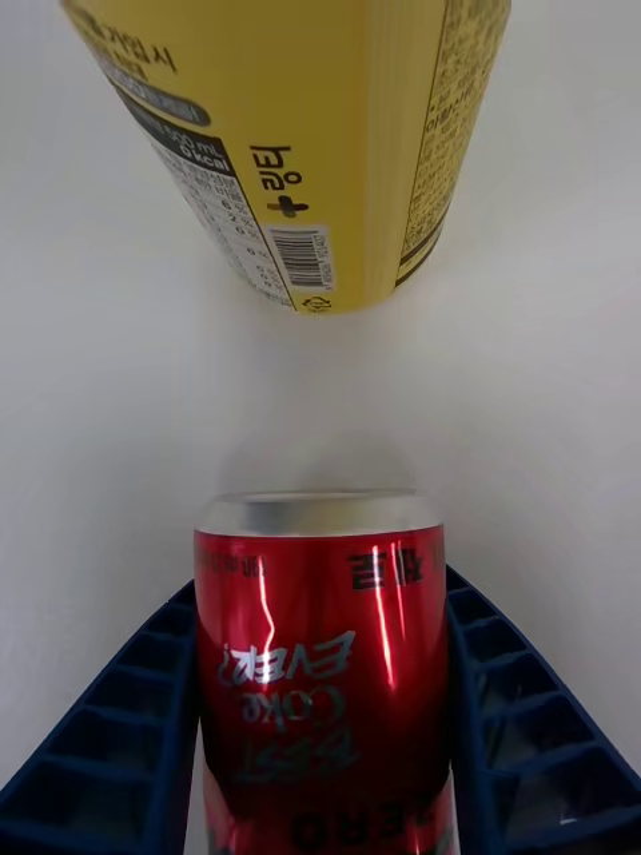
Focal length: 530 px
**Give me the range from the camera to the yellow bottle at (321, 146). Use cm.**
6.8

